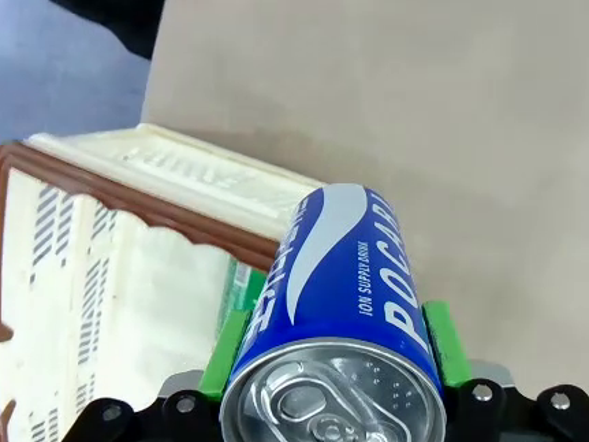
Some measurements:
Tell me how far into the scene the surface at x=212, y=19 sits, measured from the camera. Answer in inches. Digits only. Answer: 16.8
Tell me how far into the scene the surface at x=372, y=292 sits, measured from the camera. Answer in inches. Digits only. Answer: 4.7
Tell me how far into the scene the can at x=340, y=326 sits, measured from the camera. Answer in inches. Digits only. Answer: 4.1
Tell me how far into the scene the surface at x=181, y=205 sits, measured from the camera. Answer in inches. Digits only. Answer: 10.0
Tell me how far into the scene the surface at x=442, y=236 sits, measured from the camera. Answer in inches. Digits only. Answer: 16.8
